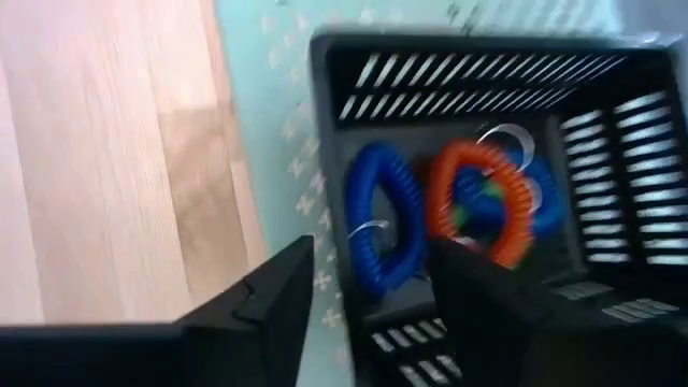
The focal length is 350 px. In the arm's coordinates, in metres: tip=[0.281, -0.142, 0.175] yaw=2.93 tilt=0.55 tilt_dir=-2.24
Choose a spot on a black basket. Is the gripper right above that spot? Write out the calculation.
Black basket: at (615, 247)
Where the gripper would land: (295, 243)
Error right in the picture ≈ 0.154 m
Error up in the picture ≈ -0.001 m
Picture right, in the arm's axes = (cos(yaw), sin(yaw)) = (cos(2.93), sin(2.93)) = (-0.978, 0.210)
Picture up, in the arm's axes = (-sin(yaw), cos(yaw)) = (-0.210, -0.978)
Move = error right · picture right + error up · picture up = 0.154 · (-0.978, 0.210) + (-0.001) · (-0.210, -0.978) = (-0.150, 0.033) m
Goal = tip + move = (0.281, -0.142) + (-0.150, 0.033) = (0.131, -0.109) m
Distance to move = √((-0.150)² + 0.033²) = 0.154 m
Lined up (within 0.02 m)? 0.154 ≥ 0.02, so no
